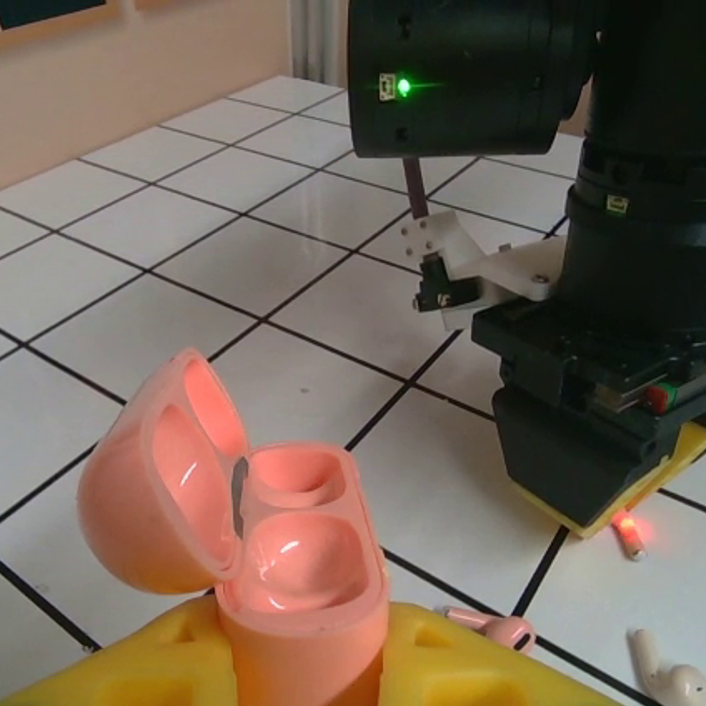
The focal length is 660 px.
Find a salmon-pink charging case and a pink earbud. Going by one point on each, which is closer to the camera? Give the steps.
Salmon-pink charging case: pixel (188, 458), depth ~ 8.8 cm
Pink earbud: pixel (512, 628), depth ~ 22.9 cm
Depths: 8.8 < 22.9
Closer: salmon-pink charging case
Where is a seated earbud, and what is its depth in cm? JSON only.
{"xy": [681, 690], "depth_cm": 21.8}
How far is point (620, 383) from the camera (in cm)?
19.1
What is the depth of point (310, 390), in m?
0.35
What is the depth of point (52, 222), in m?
0.50
